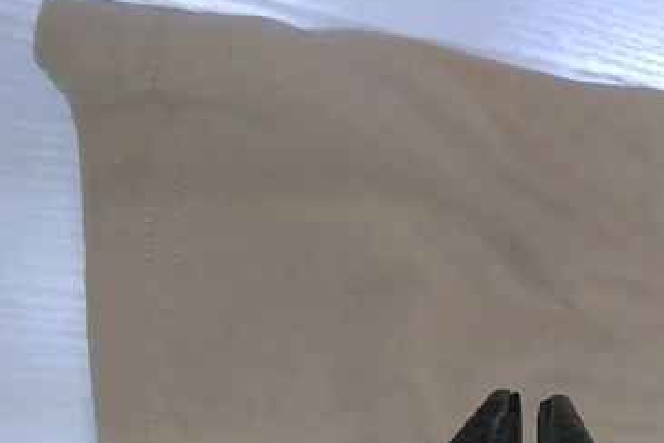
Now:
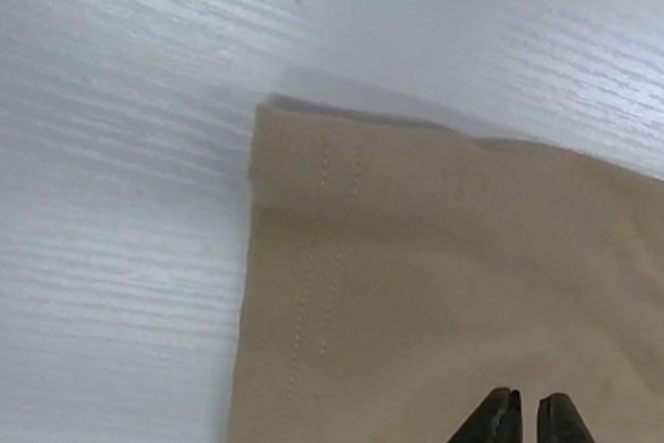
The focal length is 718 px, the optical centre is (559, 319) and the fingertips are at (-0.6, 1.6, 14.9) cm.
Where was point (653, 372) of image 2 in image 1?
[527, 268]
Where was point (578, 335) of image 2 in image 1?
[445, 234]
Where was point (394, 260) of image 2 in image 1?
[233, 161]
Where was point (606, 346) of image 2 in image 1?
[475, 244]
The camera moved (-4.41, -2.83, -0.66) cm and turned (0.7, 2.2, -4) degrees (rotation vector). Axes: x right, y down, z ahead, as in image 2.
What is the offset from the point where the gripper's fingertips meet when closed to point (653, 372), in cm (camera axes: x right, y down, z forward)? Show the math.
In image 1: (527, 268)
Lens distortion: small
With the camera's turn undone = (527, 268) rotated by (-0.7, -2.2, 4) degrees = (503, 274)
Shift in x = 503 − 653 = -150 px
Pixels from centre = 503 − 559 = -56 px
Depth = (focal length × move right − pixels from centre × move ahead) ÷ shift = (718 × (-4.41) − (-56) × (-0.66)) ÷ (-150) = (-3166.38 − 36.96) ÷ (-150) = -3203.34 ÷ (-150) = 21.4 cm
Right of the camera = (x − centre x) × depth ÷ focal length = (653 − 559) × 21.4 ÷ 718 = 2.8 cm
Down from the camera = (y − centre y) × depth ÷ focal length = (372 − 319) × 21.4 ÷ 718 = 1.6 cm
From the fingertips = (right, down, depth) − fingertips = (2.8, 1.6, 21.4) − (-0.6, 1.6, 14.9) = (3.4, 0.0, 6.5) cm
If I closed now, would that point be between the fingertips? no
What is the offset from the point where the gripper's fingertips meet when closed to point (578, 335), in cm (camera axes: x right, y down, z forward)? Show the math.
In image 1: (445, 234)
Lens distortion: small
With the camera's turn undone = (445, 234) rotated by (-0.7, -2.2, 4) degrees = (423, 234)
Shift in x = 423 − 578 = -155 px
Pixels from centre = 423 − 559 = -136 px
Depth = (focal length × move right − pixels from centre × move ahead) ÷ shift = (718 × (-4.41) − (-136) × (-0.66)) ÷ (-155) = (-3166.38 − 89.76) ÷ (-155) = -3256.14 ÷ (-155) = 21.0 cm
Right of the camera = (x − centre x) × depth ÷ focal length = (578 − 559) × 21.0 ÷ 718 = 0.6 cm
Down from the camera = (y − centre y) × depth ÷ focal length = (335 − 319) × 21.0 ÷ 718 = 0.5 cm
From the fingertips = (right, down, depth) − fingertips = (0.6, 0.5, 21.0) − (-0.6, 1.6, 14.9) = (1.2, -1.1, 6.1) cm
If I closed now, would that point be between the fingertips? no
